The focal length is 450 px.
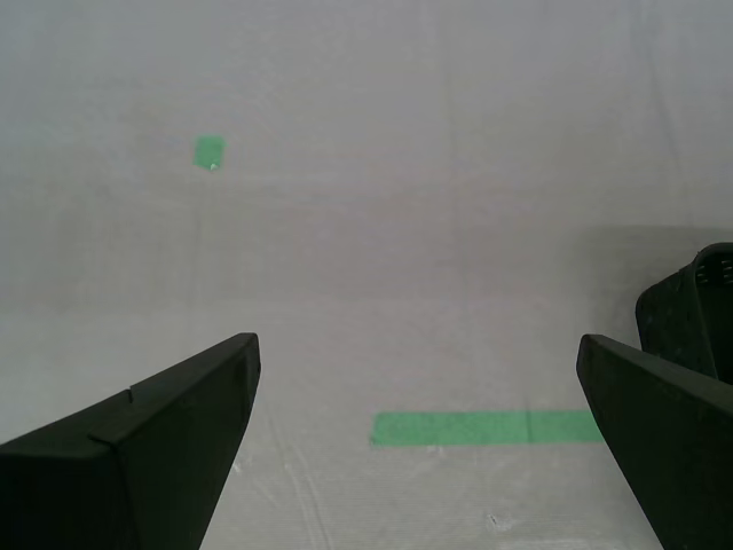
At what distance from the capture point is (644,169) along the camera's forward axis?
336mm

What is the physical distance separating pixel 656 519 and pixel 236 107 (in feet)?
1.101

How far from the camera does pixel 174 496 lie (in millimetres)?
71

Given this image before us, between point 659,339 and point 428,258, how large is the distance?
0.151 m

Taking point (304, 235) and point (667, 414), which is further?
point (304, 235)

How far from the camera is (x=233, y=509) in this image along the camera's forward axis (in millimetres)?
244

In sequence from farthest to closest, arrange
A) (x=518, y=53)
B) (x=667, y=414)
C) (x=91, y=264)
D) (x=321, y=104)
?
(x=518, y=53) → (x=321, y=104) → (x=91, y=264) → (x=667, y=414)

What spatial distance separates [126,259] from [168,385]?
0.245m

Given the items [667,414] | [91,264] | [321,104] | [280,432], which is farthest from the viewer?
[321,104]

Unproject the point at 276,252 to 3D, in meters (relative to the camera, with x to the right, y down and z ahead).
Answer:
(-0.065, -0.018, 0.293)

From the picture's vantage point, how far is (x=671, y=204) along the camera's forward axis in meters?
0.329

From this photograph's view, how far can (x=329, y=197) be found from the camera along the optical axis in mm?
309

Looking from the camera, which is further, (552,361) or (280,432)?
(552,361)

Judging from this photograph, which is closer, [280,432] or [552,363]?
[280,432]

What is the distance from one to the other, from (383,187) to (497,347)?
13.3 cm

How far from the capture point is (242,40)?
1.136 feet

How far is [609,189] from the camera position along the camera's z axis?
1.078ft

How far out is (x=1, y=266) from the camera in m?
0.278

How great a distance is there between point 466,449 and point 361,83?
269 mm

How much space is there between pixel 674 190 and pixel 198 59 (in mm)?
371

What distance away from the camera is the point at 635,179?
0.333 metres

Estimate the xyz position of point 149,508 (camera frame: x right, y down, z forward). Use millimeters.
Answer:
(-33, 33, 65)

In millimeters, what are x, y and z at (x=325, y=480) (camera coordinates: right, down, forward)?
(-28, 113, 252)
